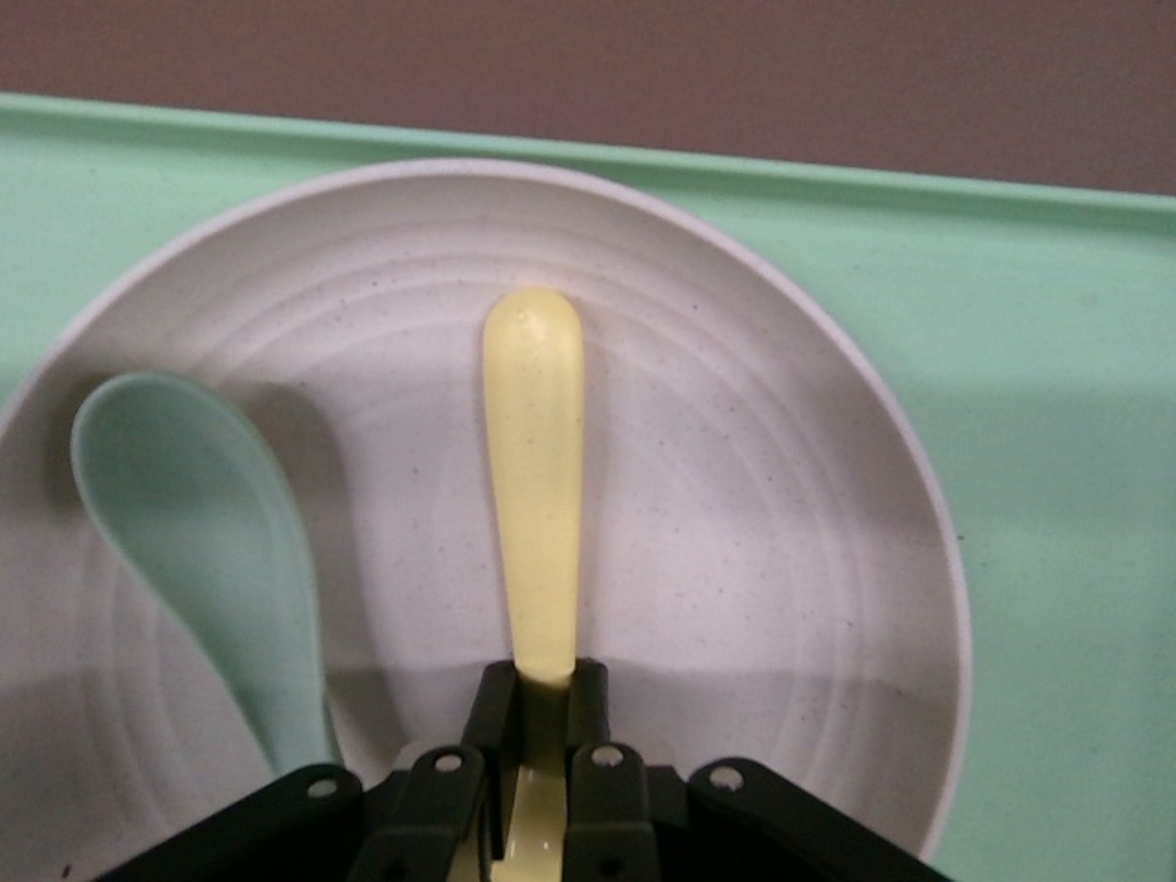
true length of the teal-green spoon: 7 centimeters
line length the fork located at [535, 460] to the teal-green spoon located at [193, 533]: 7 centimeters
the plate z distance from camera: 16 centimeters
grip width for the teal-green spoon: 3 centimeters
